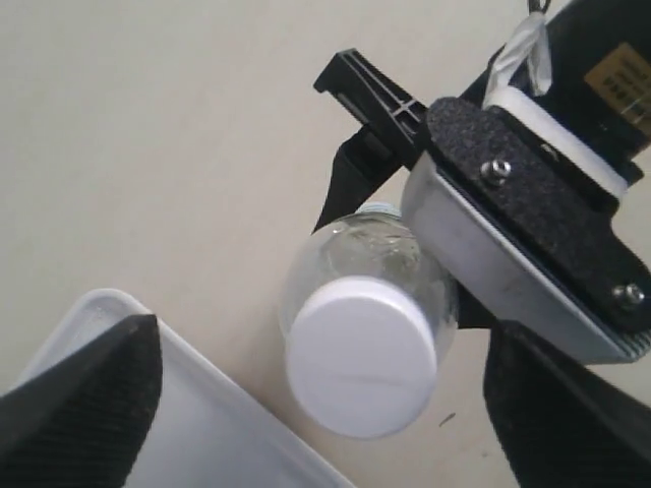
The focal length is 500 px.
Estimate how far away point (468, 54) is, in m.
0.374
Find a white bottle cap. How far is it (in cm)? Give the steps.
Position in the image: (360, 341)
Edges: (286, 357), (435, 357)
Size in the image = 435 - 286 = 149 px
Physical size: about 3.8 cm
Depth = focal length * physical size / size in the image = 500 * 3.8 / 149 = 12.8 cm
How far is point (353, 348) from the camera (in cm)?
12.7
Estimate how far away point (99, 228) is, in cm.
38.6
